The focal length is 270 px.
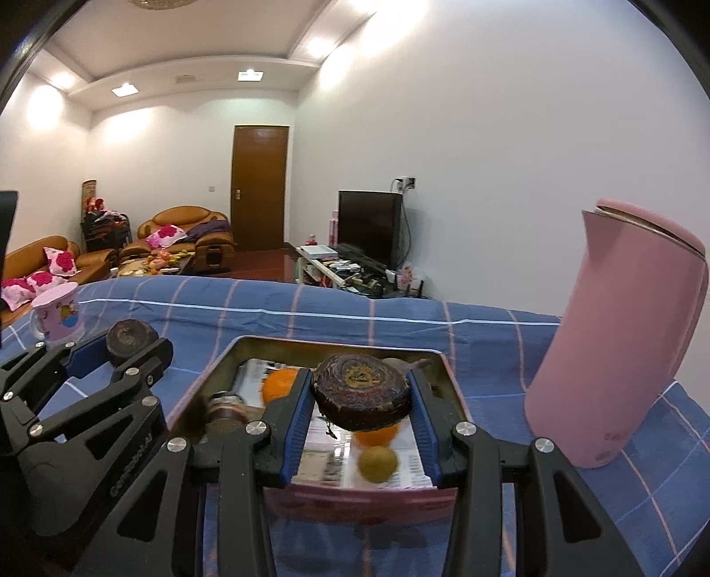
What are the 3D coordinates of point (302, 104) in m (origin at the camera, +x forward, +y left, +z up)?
(3.287, 0.848, 3.076)

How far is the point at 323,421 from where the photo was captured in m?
0.217

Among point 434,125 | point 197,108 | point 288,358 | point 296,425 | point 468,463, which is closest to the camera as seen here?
point 468,463

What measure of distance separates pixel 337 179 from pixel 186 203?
2.583 m

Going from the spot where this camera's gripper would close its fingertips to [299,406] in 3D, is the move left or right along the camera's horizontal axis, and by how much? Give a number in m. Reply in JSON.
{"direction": "left", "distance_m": 0.021}

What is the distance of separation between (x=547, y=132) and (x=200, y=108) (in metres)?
4.493

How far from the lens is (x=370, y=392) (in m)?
0.101

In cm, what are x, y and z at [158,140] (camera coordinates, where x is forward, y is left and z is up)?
(271.4, 301.6, 250.3)

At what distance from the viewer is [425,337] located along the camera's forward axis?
290 millimetres

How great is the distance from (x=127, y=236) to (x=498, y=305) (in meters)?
4.465

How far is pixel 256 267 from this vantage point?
132.18 inches

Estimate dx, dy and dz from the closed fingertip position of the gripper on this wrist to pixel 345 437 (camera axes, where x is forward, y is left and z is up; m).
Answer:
(0.073, 0.011, -0.070)

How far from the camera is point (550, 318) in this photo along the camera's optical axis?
0.305 metres

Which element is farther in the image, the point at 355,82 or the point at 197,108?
the point at 197,108

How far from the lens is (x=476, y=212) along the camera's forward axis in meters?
1.142

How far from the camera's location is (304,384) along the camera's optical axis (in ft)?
0.338

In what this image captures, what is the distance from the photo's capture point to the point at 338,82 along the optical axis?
2.189 meters

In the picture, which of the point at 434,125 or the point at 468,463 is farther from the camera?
the point at 434,125

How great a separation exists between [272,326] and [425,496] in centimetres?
24.0

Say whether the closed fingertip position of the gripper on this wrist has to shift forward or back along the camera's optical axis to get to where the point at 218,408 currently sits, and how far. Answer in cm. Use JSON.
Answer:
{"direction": "forward", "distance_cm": 4.4}

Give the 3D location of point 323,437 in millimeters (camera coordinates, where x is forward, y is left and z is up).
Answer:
(201, 27, -106)

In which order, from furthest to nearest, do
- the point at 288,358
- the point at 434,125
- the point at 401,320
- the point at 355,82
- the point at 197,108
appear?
1. the point at 197,108
2. the point at 355,82
3. the point at 434,125
4. the point at 401,320
5. the point at 288,358

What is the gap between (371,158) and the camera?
1.875m

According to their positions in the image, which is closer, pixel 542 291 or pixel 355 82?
pixel 542 291

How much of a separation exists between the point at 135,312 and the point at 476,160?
4.500ft

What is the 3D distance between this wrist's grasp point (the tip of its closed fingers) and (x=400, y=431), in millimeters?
114

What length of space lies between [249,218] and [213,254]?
1292 mm
